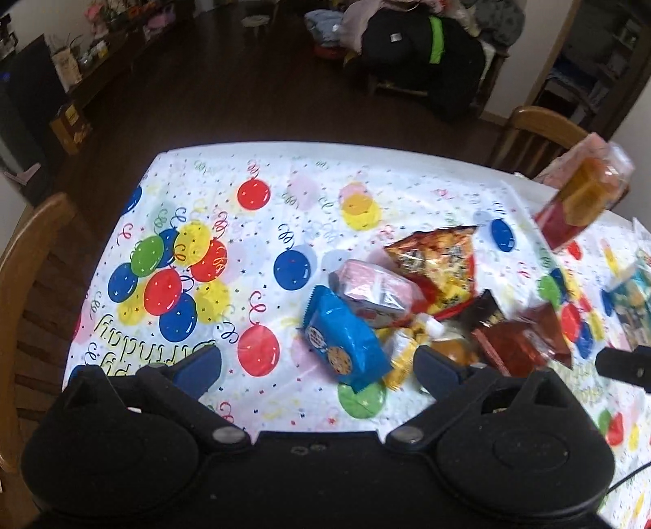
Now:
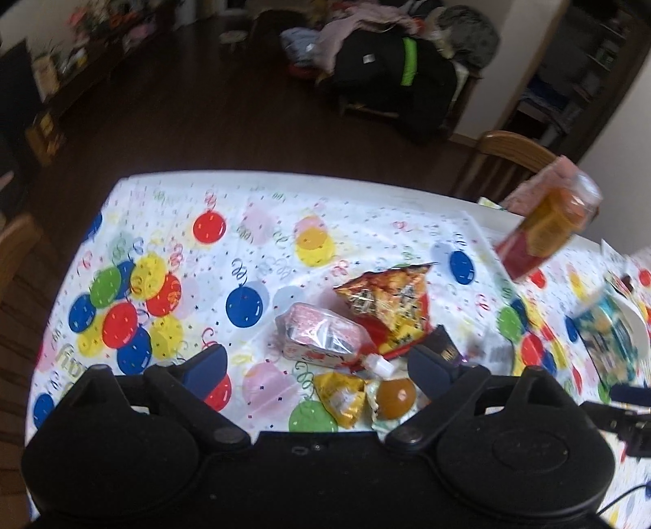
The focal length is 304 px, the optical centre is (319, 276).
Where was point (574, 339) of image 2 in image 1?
[609, 312]
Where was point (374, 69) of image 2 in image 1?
[401, 48]
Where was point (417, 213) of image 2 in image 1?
[457, 182]
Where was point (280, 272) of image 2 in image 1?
[327, 236]
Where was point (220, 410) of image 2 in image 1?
[268, 373]
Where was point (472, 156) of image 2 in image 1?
[503, 134]
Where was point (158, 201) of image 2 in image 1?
[199, 171]
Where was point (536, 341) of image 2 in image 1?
[574, 311]
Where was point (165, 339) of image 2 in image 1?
[211, 304]
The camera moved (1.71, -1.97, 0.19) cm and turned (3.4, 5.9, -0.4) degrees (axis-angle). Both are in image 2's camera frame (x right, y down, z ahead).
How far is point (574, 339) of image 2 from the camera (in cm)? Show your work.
Match in image 1: (609, 312)
Lens distortion: too large to triangulate
Estimated depth ≈ 34.4 cm
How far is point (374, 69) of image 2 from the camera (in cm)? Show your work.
Match in image 1: (401, 48)
Lens distortion: too large to triangulate
Estimated depth ≈ 128.0 cm
